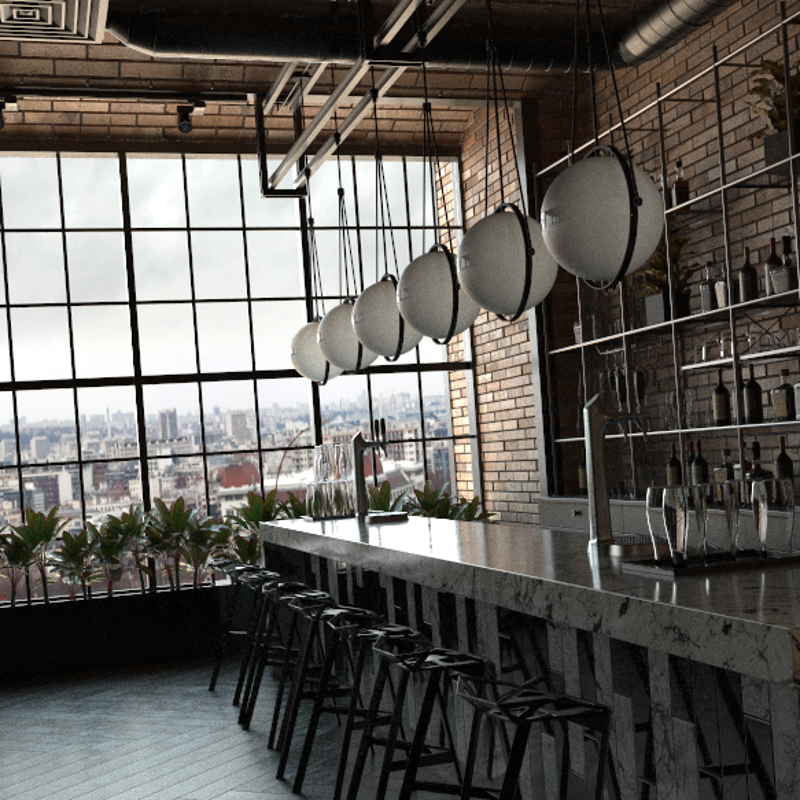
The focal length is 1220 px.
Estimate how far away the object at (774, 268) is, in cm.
572.3
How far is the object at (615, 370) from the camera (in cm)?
715.7
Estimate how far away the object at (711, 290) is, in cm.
625.8
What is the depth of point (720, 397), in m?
6.202
